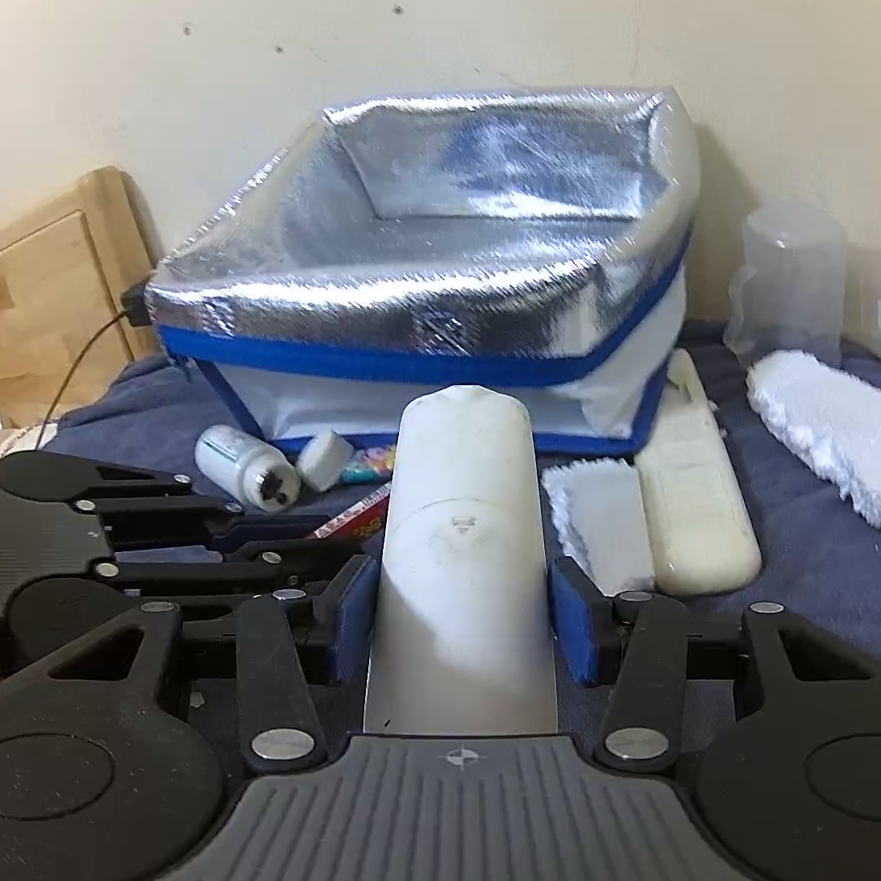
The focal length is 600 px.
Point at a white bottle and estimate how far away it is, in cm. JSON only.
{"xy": [465, 502], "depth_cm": 13.4}
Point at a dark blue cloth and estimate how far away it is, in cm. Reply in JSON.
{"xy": [837, 579], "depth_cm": 21.0}
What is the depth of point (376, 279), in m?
0.27
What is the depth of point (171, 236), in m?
0.63
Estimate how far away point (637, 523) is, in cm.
24.9
